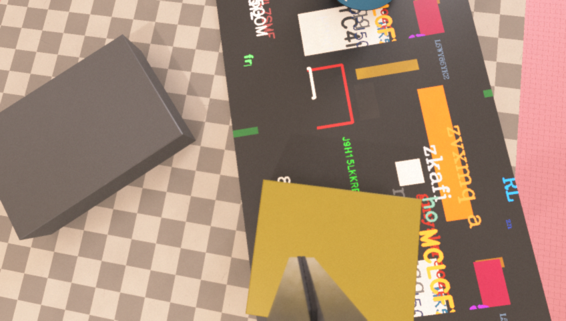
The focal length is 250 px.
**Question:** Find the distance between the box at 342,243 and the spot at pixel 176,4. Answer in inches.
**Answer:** 10.8

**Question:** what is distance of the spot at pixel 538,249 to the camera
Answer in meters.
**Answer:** 0.831

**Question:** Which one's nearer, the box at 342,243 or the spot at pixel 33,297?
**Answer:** box at 342,243

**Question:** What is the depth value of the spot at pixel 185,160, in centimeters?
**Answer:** 23.5

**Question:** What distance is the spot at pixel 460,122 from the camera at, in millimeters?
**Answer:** 224

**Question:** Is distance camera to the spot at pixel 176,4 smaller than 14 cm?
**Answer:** No

